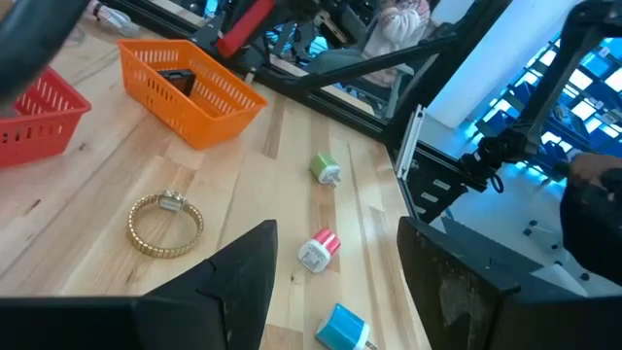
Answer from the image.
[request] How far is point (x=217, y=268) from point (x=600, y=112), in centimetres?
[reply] 536.1 cm
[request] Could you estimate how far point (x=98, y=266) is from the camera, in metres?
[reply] 0.225 m
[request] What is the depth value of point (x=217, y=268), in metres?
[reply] 0.068 m
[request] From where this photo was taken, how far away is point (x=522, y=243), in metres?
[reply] 2.927 m
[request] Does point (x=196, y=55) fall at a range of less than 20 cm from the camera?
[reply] no
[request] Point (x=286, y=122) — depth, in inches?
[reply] 20.9 in
